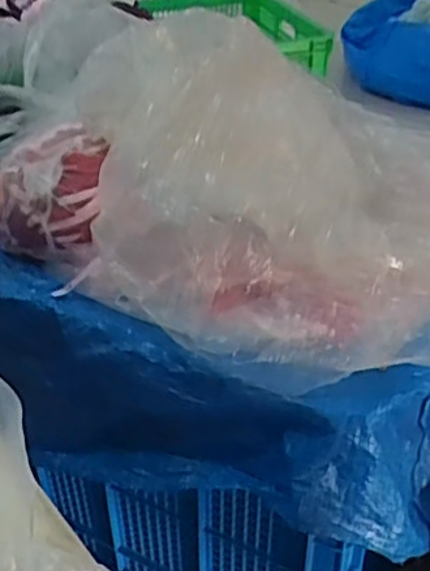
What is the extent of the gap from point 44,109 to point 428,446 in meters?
0.796

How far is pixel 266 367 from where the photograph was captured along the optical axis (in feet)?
2.527

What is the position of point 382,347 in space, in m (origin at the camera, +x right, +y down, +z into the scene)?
(0.170, 0.065, 0.763)

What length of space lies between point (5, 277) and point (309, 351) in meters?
0.429

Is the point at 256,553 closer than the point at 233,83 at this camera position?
No

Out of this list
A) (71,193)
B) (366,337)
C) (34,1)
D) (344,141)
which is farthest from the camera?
(34,1)

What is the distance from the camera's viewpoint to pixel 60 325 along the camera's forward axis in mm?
896

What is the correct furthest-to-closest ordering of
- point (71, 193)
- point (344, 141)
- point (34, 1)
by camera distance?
point (34, 1)
point (344, 141)
point (71, 193)

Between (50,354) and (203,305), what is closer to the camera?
(203,305)

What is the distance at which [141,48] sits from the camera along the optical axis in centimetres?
88.5

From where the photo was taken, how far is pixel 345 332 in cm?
78.7

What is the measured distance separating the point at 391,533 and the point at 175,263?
1.253 ft

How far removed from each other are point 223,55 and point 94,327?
34.1 centimetres

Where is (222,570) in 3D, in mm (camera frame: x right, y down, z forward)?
(11, 392, 982)

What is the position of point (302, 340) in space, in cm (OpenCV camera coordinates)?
(9.4, 5.9, 79.4)

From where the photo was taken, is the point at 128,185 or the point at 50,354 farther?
the point at 50,354

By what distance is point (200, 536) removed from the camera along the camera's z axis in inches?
38.67

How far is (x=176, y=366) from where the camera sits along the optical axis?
82.6 centimetres

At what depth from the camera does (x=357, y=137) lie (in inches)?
40.04

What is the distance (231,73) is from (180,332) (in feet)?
0.966

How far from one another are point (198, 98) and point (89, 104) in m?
0.183

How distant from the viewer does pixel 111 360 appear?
86.2 cm

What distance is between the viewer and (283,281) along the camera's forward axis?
2.767ft
